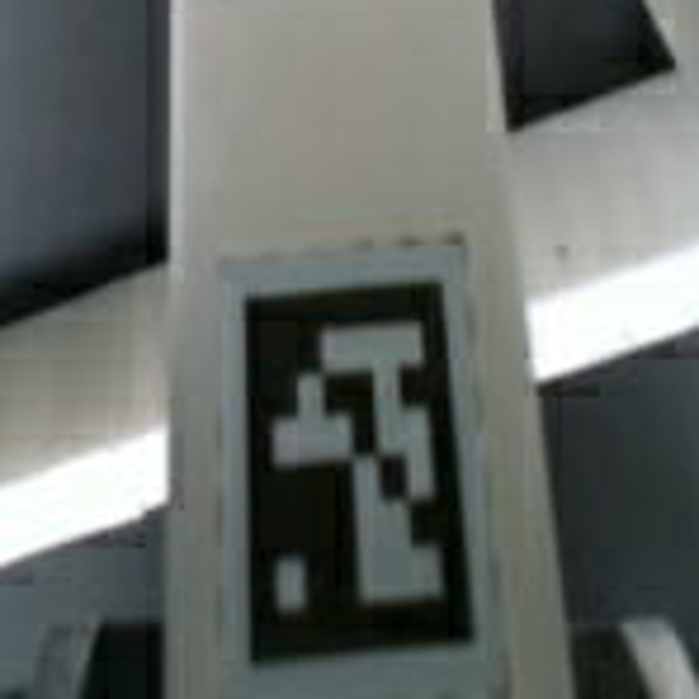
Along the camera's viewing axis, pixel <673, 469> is 29.1 centimetres out.
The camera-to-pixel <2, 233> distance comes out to 19.0 centimetres.
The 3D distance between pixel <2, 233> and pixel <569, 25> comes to 14.6 centimetres.
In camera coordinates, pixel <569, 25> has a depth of 17.9 centimetres.
